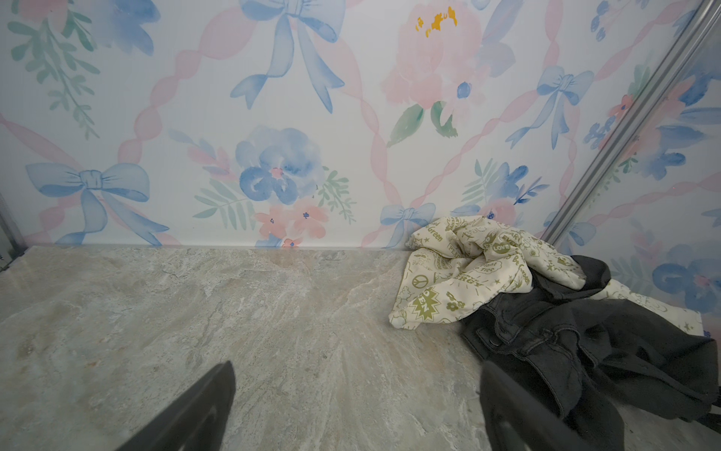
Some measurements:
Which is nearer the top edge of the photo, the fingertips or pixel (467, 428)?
the fingertips
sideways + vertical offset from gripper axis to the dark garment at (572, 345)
right by 29.5 centimetres and down by 19.0 centimetres
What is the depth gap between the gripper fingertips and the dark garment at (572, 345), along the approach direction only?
17.3 centimetres
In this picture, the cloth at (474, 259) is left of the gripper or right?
right
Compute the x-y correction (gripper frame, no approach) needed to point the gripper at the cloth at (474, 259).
right by 22.9 centimetres and down by 16.6 centimetres
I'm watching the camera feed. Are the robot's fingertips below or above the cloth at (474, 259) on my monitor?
below
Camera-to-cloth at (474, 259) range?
47.1 centimetres
